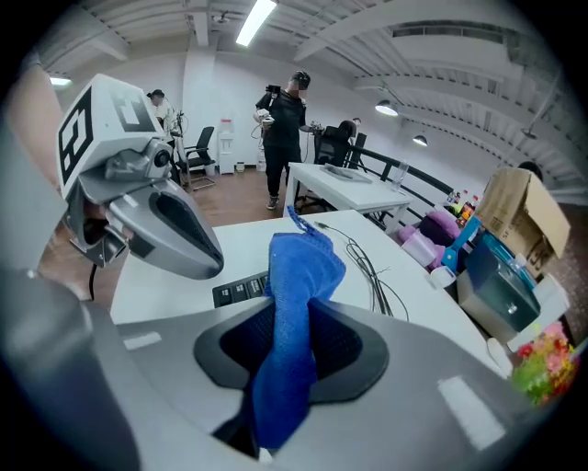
Depth-wise, point (x=283, y=133) exceeds the cloth located at (x=295, y=303) by 102.4 centimetres.
Depth-wise, point (x=210, y=131) exceeds point (x=353, y=260) by 136.5 centimetres.
Depth-wise, point (x=254, y=326) exceeds point (x=197, y=335) by 2.3 centimetres.
